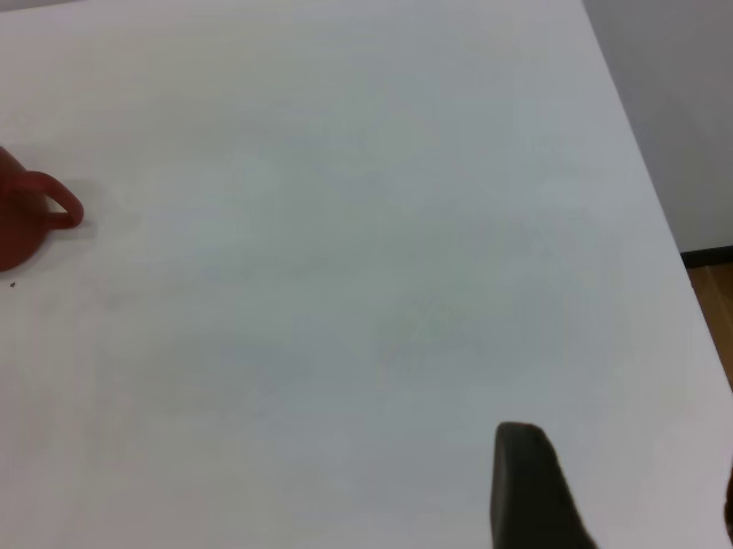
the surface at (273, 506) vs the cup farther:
The cup
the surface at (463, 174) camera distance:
20.5 inches
